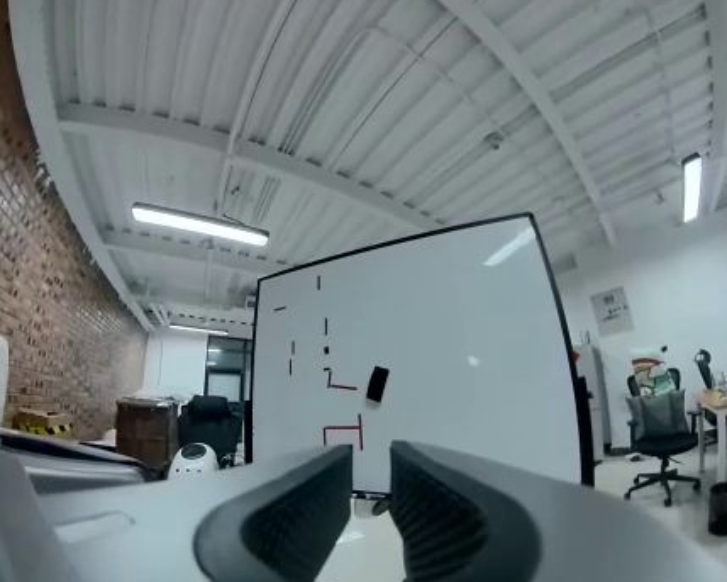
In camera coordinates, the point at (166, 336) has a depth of 3.6 m.
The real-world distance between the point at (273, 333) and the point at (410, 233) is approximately 2.3 m.
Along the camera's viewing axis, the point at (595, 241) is 2.9 m out.
